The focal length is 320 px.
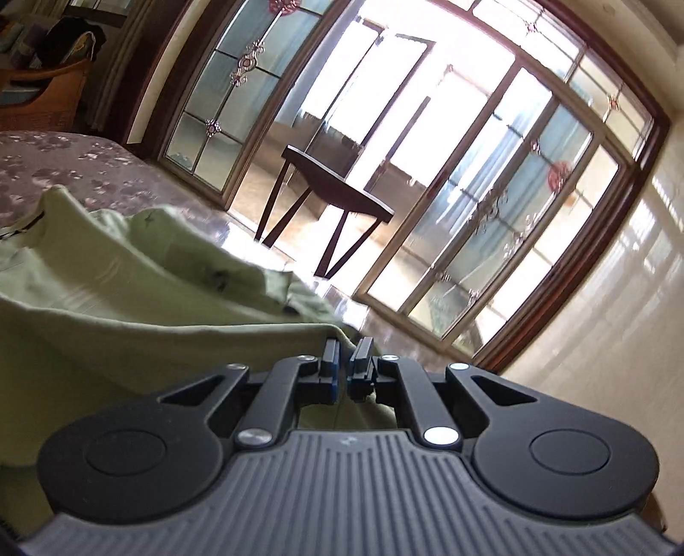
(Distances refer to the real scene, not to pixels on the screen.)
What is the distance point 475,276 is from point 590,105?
171.6 centimetres

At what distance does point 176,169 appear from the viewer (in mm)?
2350

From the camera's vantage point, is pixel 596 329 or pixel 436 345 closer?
pixel 596 329

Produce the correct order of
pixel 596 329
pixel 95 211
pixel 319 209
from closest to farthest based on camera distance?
pixel 95 211 → pixel 596 329 → pixel 319 209

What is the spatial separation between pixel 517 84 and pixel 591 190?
994mm

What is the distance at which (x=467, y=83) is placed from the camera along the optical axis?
1.922 m

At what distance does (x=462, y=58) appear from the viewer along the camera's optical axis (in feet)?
6.061

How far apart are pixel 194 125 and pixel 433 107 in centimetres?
192.3

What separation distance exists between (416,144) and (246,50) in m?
1.547

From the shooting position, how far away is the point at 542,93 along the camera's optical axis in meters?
1.722

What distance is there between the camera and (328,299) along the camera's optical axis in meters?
0.572

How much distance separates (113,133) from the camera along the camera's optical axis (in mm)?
1966

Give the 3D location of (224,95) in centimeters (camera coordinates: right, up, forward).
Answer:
(-98.6, 141.3, 213.0)

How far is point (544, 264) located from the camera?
2154mm

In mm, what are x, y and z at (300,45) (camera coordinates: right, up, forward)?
(-353, 1687, 1923)

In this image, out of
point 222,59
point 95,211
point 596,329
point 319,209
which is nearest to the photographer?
point 95,211

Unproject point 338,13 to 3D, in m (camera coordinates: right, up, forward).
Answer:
(-0.072, 1.903, 1.767)

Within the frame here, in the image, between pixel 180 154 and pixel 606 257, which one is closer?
pixel 606 257

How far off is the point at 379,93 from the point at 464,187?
95.6cm

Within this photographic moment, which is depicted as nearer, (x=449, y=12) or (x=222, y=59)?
(x=449, y=12)

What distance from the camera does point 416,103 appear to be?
2.097 meters

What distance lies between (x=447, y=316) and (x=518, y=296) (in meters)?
0.608

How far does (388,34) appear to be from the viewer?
1913 mm
